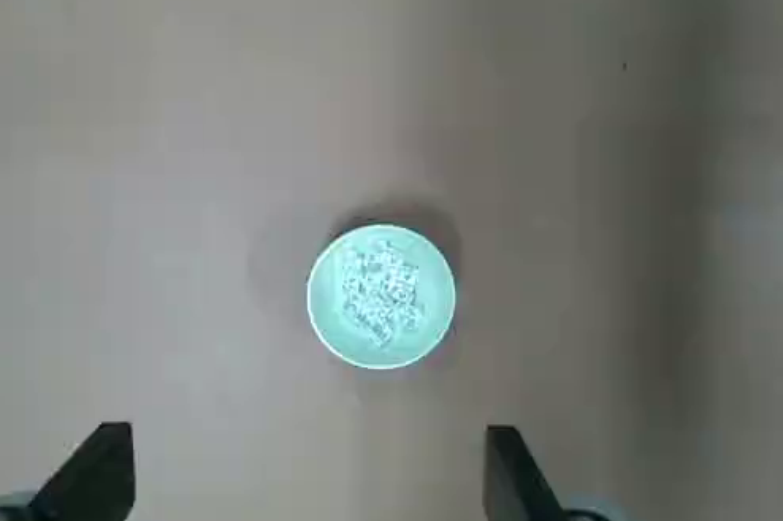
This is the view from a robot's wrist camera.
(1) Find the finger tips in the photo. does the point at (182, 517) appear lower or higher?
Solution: lower
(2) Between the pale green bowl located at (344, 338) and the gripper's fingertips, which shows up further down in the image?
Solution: the gripper's fingertips
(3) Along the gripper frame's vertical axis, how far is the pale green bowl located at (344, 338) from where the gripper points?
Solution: down: 10 cm
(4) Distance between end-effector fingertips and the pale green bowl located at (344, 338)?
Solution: 43 cm
